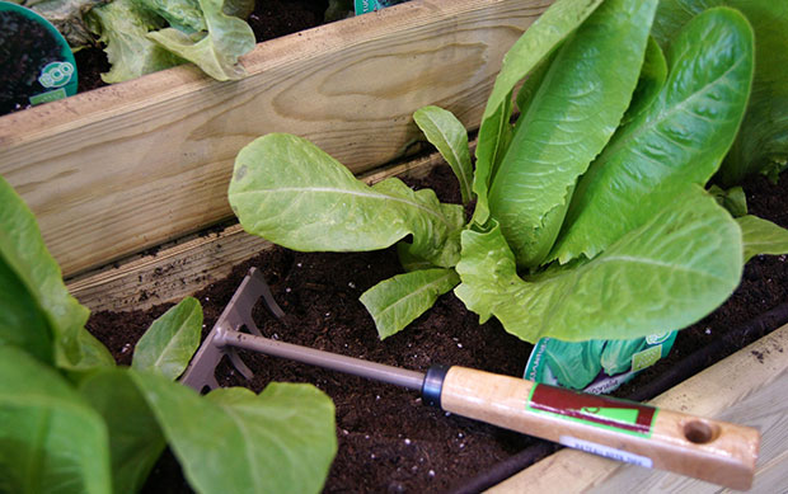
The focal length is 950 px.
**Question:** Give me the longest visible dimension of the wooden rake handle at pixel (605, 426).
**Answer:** Approximately 142 millimetres

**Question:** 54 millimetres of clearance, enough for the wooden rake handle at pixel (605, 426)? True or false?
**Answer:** True

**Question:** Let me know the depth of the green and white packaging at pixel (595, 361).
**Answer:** Approximately 469 millimetres

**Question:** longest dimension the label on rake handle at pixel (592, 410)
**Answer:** Approximately 53 millimetres

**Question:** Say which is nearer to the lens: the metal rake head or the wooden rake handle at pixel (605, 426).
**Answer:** The wooden rake handle

